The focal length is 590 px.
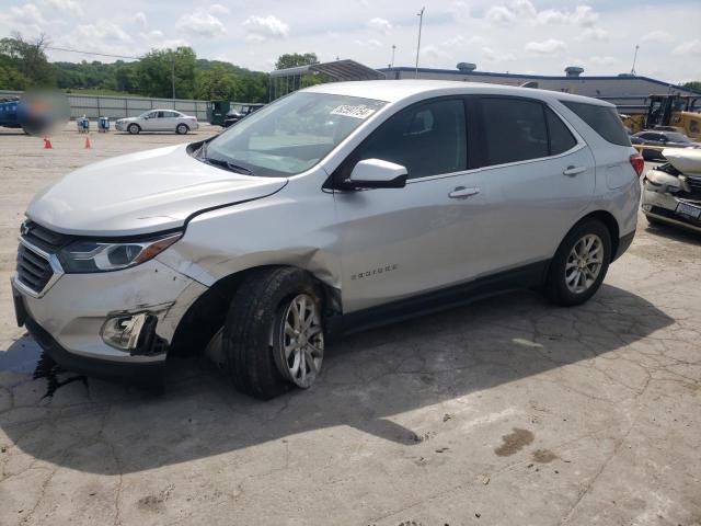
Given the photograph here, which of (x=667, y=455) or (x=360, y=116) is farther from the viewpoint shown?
(x=360, y=116)

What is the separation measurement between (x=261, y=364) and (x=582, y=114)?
11.6 ft

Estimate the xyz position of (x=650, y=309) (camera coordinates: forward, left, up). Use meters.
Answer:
(5.34, -2.71, -0.42)

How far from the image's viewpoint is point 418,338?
441 cm

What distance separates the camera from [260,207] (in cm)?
316

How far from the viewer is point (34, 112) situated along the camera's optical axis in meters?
12.1

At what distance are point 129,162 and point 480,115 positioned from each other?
243 cm

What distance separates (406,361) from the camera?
4016mm

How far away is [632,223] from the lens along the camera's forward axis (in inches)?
211

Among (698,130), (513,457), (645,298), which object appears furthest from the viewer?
(698,130)

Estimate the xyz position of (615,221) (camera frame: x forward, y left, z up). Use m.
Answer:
(5.16, -2.32, 0.36)

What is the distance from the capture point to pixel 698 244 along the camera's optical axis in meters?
8.03

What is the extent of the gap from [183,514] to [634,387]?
2.90 m

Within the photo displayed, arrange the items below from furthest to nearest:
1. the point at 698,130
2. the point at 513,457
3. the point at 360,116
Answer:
1. the point at 698,130
2. the point at 360,116
3. the point at 513,457

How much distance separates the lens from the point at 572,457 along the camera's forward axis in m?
3.03

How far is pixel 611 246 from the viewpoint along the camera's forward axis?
529 centimetres

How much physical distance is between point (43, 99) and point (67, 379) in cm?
978

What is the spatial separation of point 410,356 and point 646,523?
5.92 feet

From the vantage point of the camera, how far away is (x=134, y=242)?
112 inches

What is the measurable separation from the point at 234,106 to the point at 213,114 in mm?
7685

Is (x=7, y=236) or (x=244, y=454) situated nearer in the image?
(x=244, y=454)

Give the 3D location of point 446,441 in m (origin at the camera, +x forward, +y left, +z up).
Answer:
(3.11, -0.51, -0.94)

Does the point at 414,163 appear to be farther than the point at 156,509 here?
Yes
